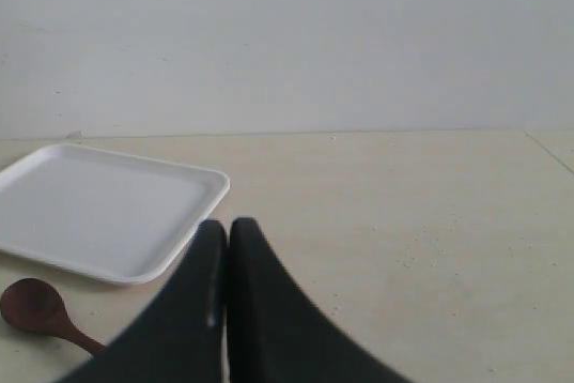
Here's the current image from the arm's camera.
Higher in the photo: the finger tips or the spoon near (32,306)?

The finger tips.

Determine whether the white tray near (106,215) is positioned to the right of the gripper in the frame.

No.

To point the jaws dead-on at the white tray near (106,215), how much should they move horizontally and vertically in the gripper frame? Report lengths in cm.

12.1 cm to the left, then 20.9 cm down.

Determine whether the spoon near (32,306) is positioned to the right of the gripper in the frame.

No.

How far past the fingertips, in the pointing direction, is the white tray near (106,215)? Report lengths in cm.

36.6 cm.

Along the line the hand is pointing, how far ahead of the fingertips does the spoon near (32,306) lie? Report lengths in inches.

9.0 in.

